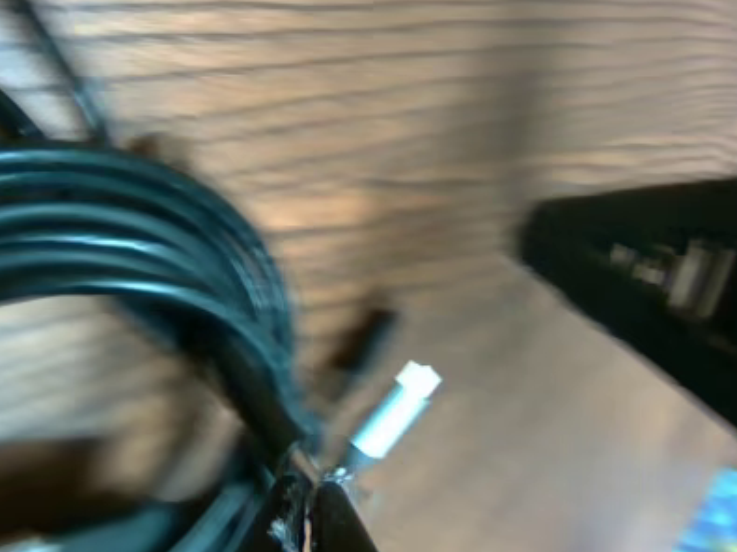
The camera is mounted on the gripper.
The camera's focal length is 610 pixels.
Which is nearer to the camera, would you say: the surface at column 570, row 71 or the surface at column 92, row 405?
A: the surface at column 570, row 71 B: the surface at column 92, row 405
B
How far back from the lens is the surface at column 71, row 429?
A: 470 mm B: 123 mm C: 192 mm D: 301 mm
B
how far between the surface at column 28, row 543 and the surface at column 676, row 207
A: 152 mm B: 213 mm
A
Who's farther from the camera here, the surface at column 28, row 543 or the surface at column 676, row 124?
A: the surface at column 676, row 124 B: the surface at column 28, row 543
A
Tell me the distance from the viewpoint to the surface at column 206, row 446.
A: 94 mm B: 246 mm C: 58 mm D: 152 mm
D
